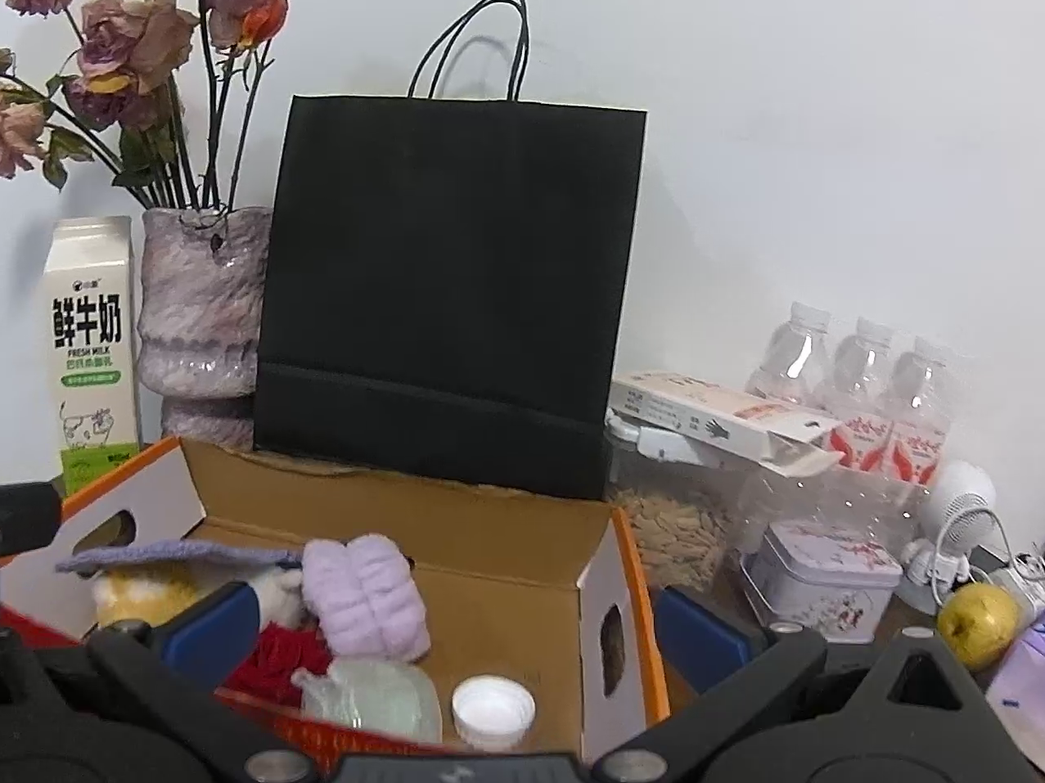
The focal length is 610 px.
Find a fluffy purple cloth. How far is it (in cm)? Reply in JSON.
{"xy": [359, 587], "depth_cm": 30.8}
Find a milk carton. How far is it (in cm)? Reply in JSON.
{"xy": [87, 273], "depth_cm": 39.3}
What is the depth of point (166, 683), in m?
0.069
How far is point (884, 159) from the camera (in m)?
0.377
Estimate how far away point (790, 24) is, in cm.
35.9
